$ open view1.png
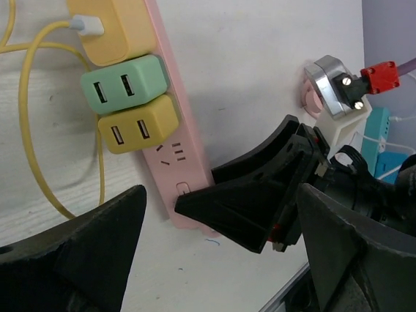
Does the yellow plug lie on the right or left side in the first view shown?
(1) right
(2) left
2
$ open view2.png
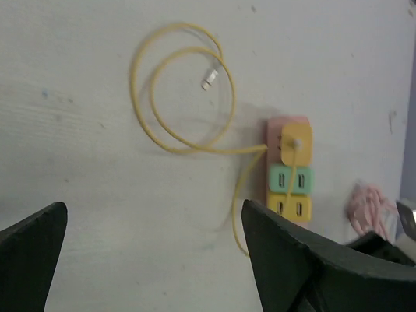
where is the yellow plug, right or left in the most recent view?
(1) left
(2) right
2
